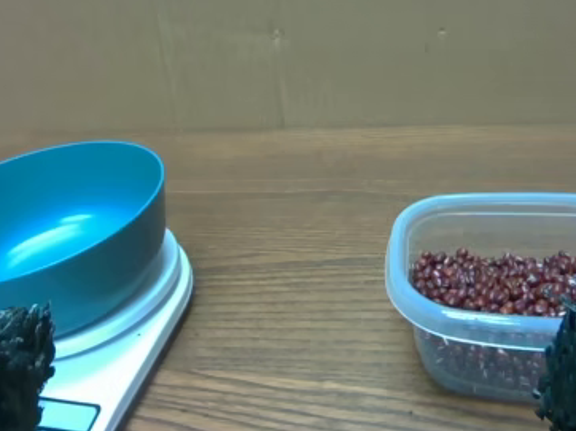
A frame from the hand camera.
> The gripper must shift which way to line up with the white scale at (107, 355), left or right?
Left
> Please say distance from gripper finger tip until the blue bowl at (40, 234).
~14.4 in
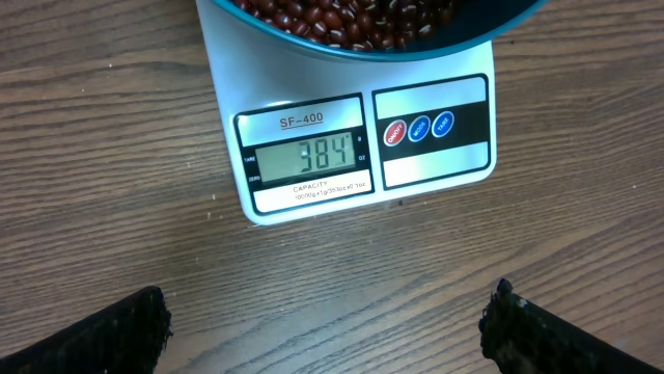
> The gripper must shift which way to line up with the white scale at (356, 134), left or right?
Right
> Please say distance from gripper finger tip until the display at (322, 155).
~4.0 in
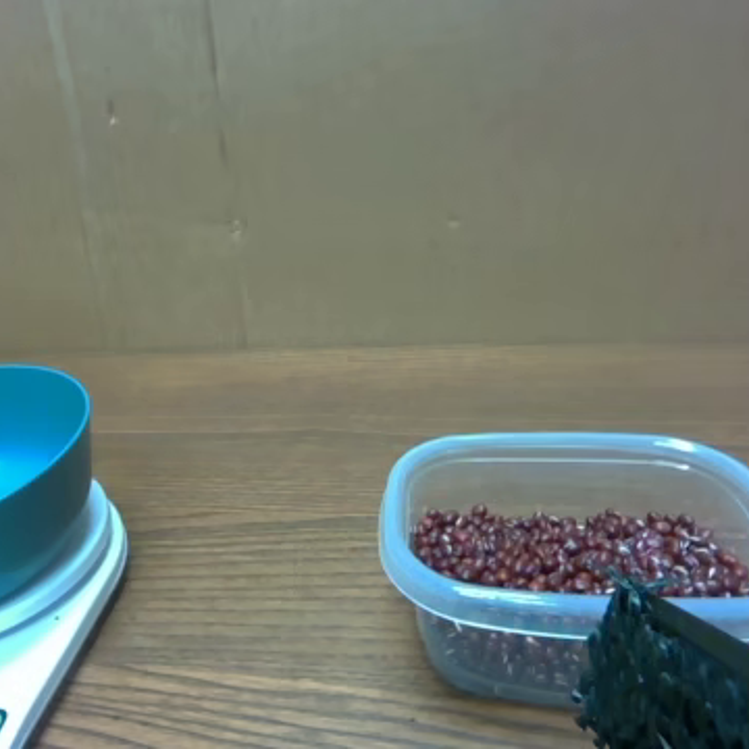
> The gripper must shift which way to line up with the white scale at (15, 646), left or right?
Left
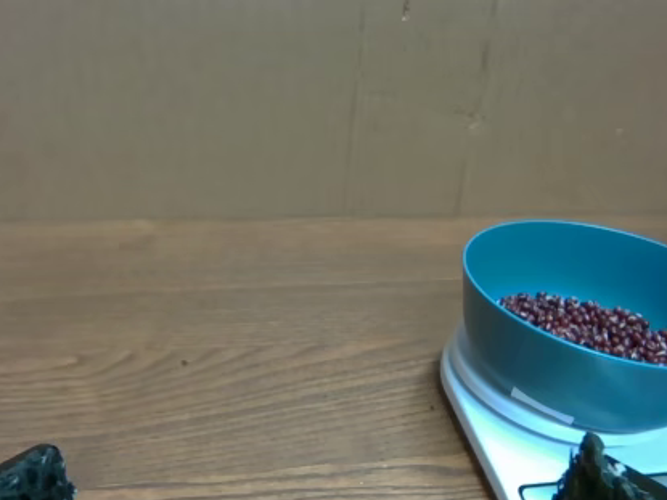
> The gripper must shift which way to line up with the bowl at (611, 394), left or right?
Right
